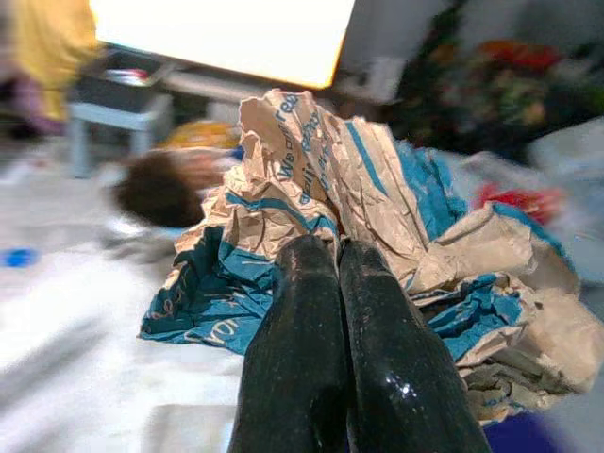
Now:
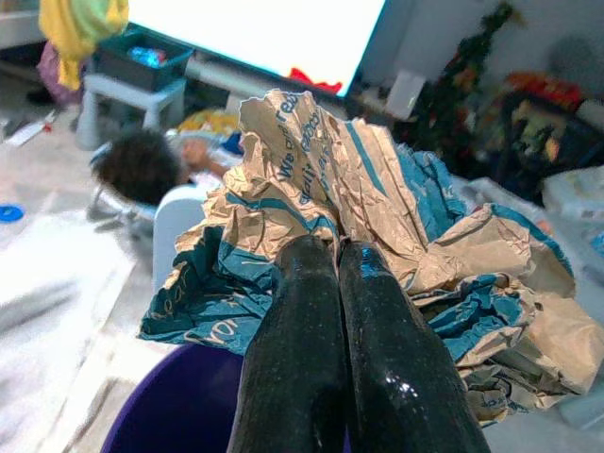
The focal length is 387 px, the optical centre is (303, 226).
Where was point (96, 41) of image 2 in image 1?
[76, 67]
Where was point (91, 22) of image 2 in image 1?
[68, 48]
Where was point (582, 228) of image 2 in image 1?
[580, 185]
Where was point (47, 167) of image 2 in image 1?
[46, 203]
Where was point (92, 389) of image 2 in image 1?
[145, 418]
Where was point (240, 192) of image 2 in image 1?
moved
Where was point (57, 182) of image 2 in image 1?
[59, 217]
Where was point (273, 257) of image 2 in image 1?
moved
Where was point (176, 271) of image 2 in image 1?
on the gripper
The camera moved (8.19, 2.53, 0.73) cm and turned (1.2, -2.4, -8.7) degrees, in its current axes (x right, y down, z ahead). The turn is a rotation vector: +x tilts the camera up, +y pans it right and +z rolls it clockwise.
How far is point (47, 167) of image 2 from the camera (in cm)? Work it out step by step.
Same point in image 1: (46, 203)
Lens distortion: small
Corrected for the turn = (46, 203) rotated by (-1.2, 2.4, 8.7) degrees = (75, 175)
Disparity in x = 75 - 47 = 28 px
Pixels from centre = 75 - 303 = -228 px
Depth = (focal length * move right - pixels from centre * move ahead) / disparity = (387 * 8.19 - (-228) * 0.73) / 28 = (3169.53 - (-166.44)) / 28 = 3335.97 / 28 = 119.1 cm
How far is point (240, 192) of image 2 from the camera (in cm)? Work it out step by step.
Same point in image 1: it moved, so can't triangulate
Depth by eye: about 12.5 cm
